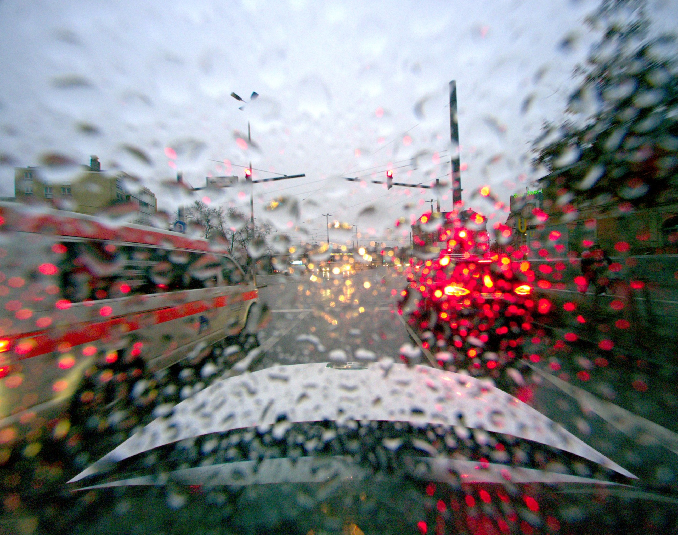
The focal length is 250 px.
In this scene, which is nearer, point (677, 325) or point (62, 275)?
point (62, 275)

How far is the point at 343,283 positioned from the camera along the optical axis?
60457 mm

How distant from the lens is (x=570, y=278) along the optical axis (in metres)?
14.7

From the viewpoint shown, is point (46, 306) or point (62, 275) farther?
point (62, 275)

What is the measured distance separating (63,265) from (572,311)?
939cm

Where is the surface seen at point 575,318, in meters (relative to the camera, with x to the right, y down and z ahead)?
(5.63, 1.27, 6.18)

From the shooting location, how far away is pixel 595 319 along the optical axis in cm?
611

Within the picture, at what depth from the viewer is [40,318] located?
1.98 m

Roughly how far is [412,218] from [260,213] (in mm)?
7996

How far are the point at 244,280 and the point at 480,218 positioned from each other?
1161 cm

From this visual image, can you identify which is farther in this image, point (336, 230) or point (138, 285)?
point (336, 230)

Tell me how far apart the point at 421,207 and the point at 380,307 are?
21.9 feet

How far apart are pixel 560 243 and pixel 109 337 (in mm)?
28634

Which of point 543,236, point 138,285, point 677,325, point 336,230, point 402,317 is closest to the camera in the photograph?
point 138,285

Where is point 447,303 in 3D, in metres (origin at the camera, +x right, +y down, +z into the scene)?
(2.11, 0.75, 5.15)

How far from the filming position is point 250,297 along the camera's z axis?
5756 millimetres

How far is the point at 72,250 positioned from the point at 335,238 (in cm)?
5845

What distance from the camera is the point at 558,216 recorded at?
29.5 m

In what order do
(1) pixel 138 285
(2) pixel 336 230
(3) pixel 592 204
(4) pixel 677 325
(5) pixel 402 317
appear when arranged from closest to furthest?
(1) pixel 138 285
(4) pixel 677 325
(3) pixel 592 204
(5) pixel 402 317
(2) pixel 336 230

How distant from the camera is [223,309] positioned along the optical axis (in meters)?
4.60

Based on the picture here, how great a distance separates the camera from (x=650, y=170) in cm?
407

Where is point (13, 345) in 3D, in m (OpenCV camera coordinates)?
(-2.41, 0.58, 1.85)

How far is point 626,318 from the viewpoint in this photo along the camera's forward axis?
18.1 feet
